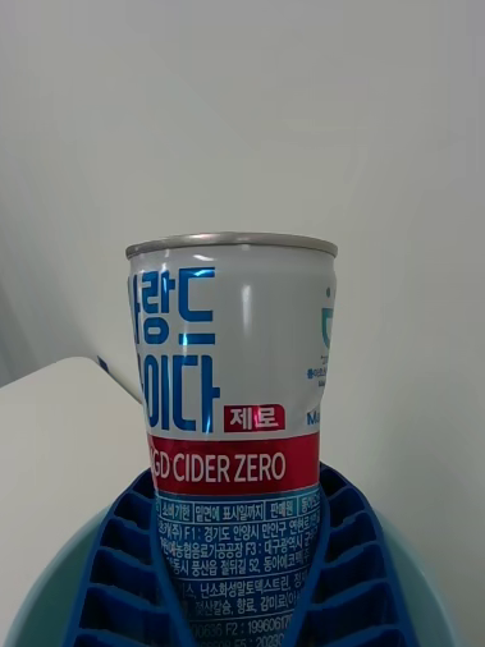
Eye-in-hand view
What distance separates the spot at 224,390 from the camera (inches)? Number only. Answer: 4.2
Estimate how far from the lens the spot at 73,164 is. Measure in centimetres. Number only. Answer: 53.6
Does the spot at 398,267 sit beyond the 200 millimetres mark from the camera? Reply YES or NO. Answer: YES
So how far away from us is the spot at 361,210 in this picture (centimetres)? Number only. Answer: 27.6
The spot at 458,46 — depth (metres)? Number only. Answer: 0.205
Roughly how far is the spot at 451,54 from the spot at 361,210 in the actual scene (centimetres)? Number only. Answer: 8.7
